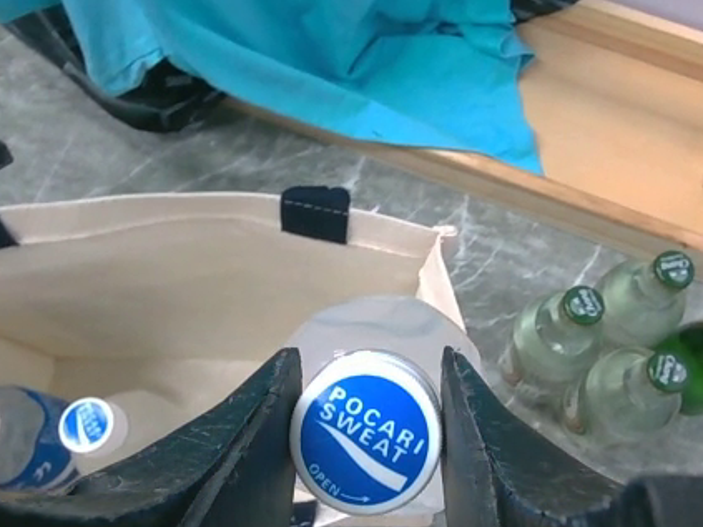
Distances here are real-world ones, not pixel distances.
point-to-point distance pixel (417, 168)–pixel (688, 329): 28.3cm
Euclidean distance pixel (429, 15) to pixel (368, 55): 7.3cm
depth of pixel (273, 471): 11.2cm
measured depth of pixel (688, 329): 47.4cm
lens-to-pixel (417, 168) distance: 63.1cm
